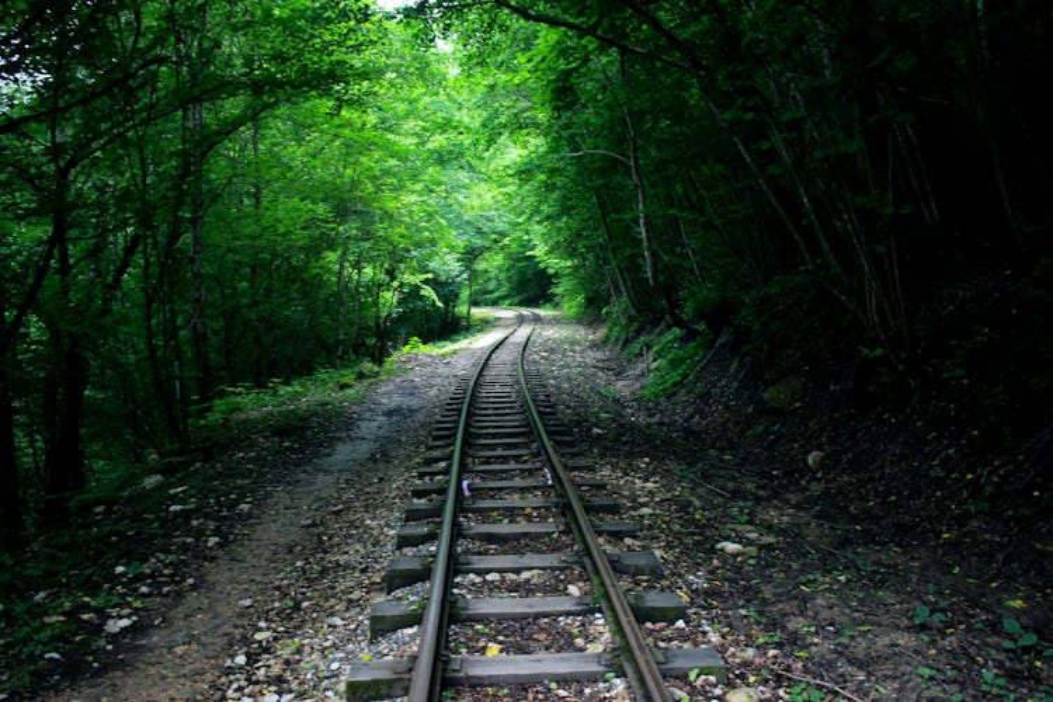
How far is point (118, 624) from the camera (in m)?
3.840
